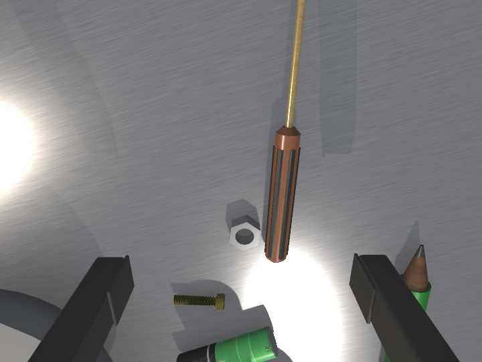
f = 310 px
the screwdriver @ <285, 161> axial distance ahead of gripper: 28 mm.
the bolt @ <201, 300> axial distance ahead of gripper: 33 mm.
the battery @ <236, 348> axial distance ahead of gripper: 26 mm.
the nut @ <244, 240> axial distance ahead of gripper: 36 mm.
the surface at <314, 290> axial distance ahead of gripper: 39 mm.
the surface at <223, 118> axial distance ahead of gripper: 41 mm.
